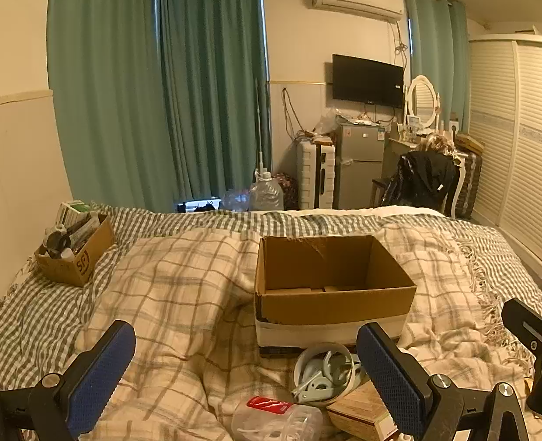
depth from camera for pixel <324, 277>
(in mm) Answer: 505 millimeters
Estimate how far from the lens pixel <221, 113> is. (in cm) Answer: 233.0 centimeters
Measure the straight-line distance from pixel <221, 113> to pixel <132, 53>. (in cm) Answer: 105.3 centimeters
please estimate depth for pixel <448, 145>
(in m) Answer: 1.402 meters
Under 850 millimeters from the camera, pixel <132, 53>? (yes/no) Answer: no
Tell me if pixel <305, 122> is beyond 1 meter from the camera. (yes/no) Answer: yes
